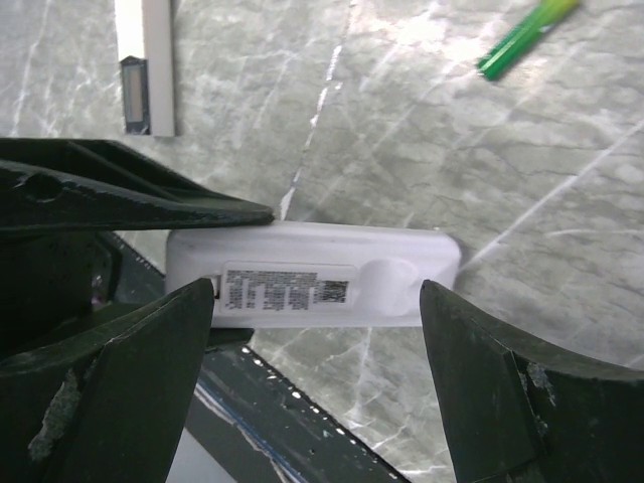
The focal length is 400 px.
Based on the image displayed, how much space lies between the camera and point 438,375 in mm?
124

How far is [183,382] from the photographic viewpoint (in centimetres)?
11.9

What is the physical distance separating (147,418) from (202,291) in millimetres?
47

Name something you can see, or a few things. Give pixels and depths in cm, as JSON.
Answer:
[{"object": "white strip", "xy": [146, 65], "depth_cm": 27.1}]

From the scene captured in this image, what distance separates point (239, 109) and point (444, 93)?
136 mm

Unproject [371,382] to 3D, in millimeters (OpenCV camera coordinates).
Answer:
(26, 88, 242)

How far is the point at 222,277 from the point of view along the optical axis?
15.7cm

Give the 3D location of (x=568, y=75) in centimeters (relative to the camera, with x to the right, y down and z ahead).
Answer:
(10.0, -6.9, 16.4)

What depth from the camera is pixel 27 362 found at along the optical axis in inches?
2.82

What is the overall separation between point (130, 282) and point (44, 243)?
23.1cm

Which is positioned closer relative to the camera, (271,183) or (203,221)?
(203,221)

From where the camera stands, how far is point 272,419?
0.293 m

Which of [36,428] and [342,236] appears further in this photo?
[342,236]

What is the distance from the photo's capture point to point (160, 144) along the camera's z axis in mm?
312

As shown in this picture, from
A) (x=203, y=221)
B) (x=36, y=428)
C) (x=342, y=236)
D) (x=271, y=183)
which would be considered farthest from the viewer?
(x=271, y=183)

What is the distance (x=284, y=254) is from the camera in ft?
0.529

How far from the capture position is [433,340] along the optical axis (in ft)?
0.425

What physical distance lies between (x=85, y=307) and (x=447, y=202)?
0.180 m
